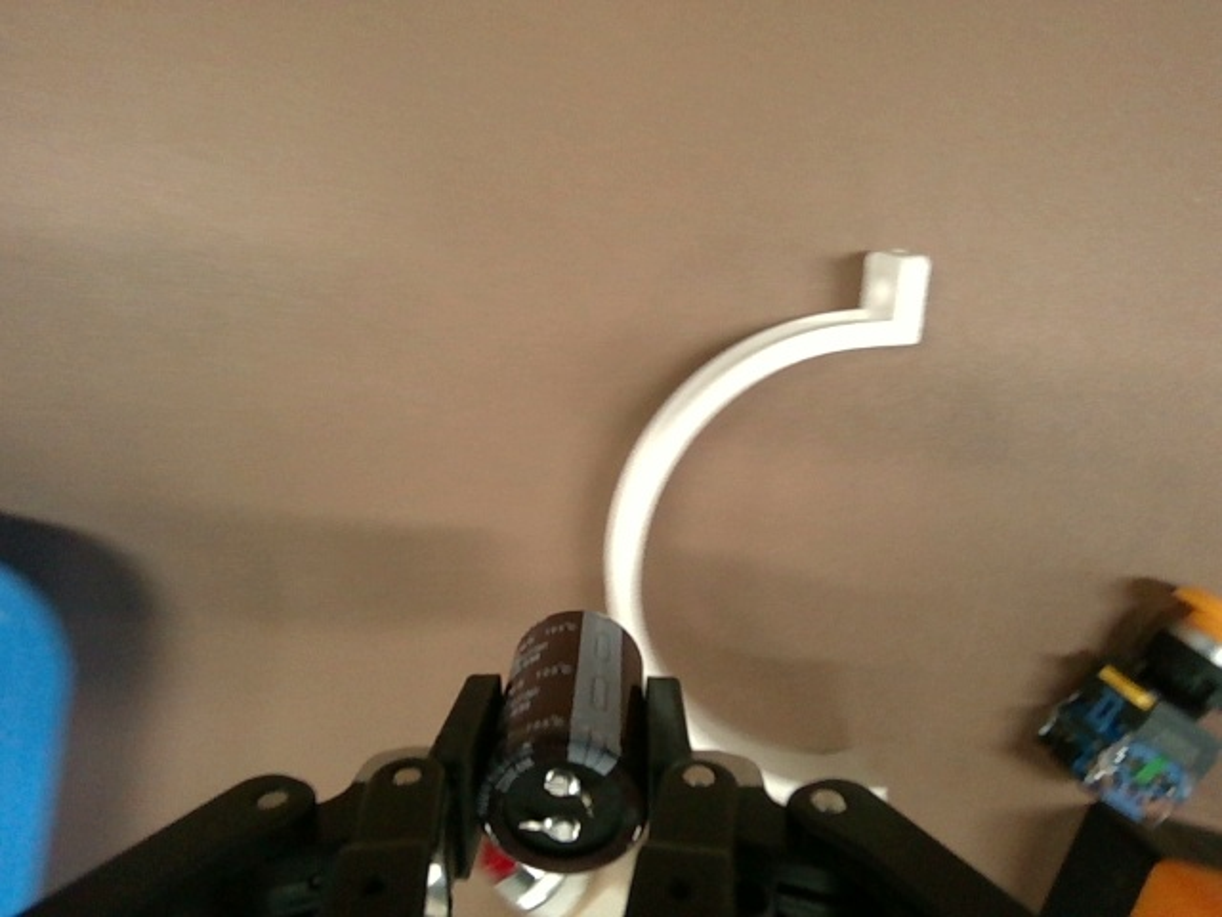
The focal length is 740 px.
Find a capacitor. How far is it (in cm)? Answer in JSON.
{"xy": [566, 736], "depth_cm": 12.5}
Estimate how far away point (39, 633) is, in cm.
20.5
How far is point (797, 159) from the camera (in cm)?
22.4
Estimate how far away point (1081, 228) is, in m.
0.234
